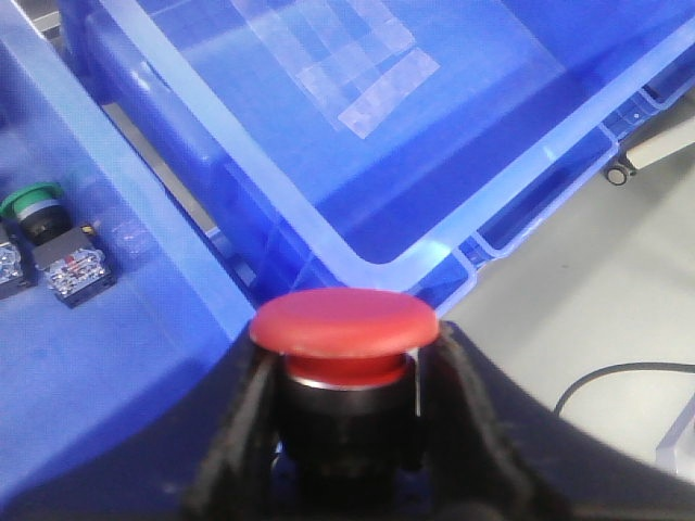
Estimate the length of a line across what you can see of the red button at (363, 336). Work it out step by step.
Real span ≈ 3.1 cm
Edges: (251, 336), (436, 336)
Apparent span = 436 − 251 = 185 px
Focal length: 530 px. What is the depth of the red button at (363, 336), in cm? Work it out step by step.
Distance from the camera = focal length × real span ÷ apparent span = 530 × 3.1 ÷ 185 = 8.9 cm
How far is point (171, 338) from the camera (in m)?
0.363
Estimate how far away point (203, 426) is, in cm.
6.3
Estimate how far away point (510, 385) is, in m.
0.075
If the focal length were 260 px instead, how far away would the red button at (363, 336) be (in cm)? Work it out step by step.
Distance from the camera = focal length × real span ÷ apparent span = 260 × 3.1 ÷ 185 = 4.4 cm
